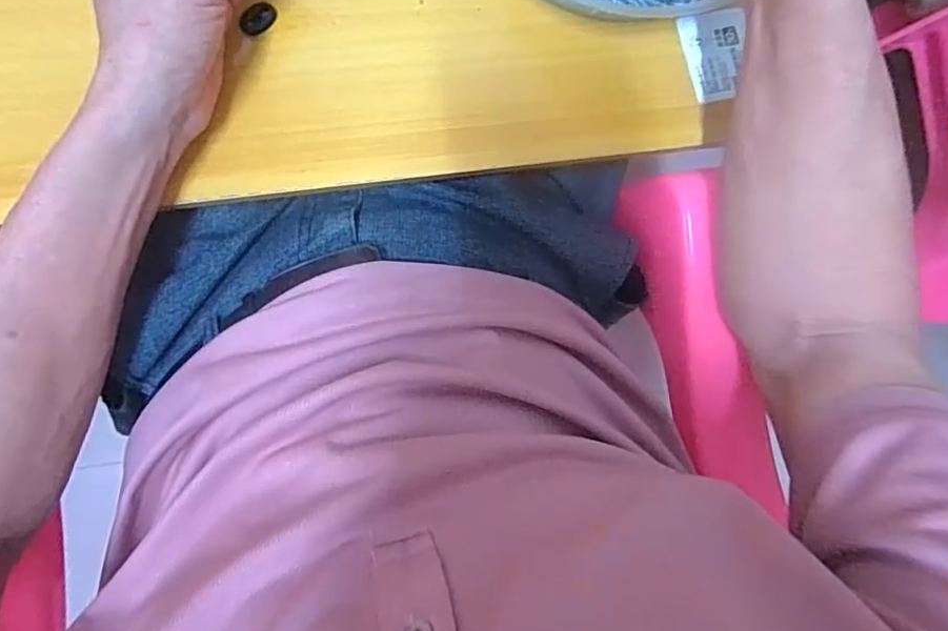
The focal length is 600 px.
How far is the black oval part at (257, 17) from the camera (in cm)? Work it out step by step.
Endpoints: (242, 33), (272, 4)
Physical size ≈ 2.4 cm
Apparent size = √((272 - 242)² + (33 - 4)²) = 42 px
Distance = focal length × physical size / apparent size = 600 × 2.4 / 42 = 34.3 cm
